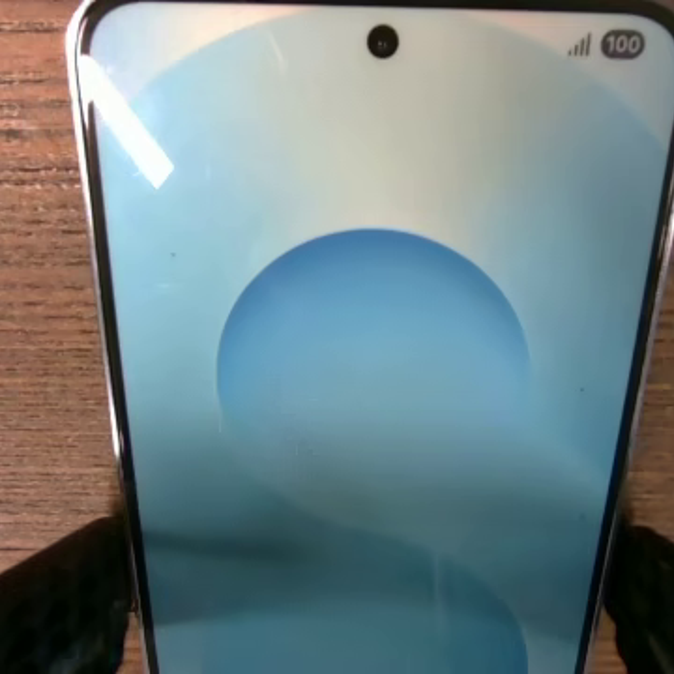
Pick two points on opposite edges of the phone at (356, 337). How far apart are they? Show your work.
Actual span ~ 7.2 cm
Endpoints: (103, 337), (648, 337)
Span in pixels = 648 - 103 = 545 px
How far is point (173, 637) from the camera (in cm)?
9.4
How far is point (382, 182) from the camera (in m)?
0.073
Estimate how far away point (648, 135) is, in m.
0.073
